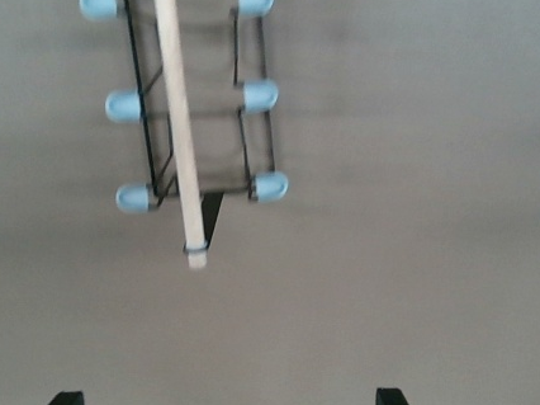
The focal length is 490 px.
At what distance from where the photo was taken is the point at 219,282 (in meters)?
0.566

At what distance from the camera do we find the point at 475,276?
1.878 ft

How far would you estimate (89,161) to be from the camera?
0.520 m

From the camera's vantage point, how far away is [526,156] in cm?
53.2

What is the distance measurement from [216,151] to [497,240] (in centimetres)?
33.3

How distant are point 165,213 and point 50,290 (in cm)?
16.8

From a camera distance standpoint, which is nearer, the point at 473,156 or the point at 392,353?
the point at 473,156

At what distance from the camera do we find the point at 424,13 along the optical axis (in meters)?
0.486

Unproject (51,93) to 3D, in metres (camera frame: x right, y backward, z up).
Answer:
(-0.223, -0.498, 0.111)

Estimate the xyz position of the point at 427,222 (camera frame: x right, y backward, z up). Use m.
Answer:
(0.176, -0.551, -0.023)

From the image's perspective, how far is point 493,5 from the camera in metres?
0.486

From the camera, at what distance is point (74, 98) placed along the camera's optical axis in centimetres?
50.1

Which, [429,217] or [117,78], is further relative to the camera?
[429,217]

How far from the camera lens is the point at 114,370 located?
59.8cm

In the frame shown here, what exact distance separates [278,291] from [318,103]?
218mm

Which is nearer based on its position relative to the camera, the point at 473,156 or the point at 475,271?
the point at 473,156

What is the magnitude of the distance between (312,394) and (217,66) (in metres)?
0.411

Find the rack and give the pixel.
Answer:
(189, 92)
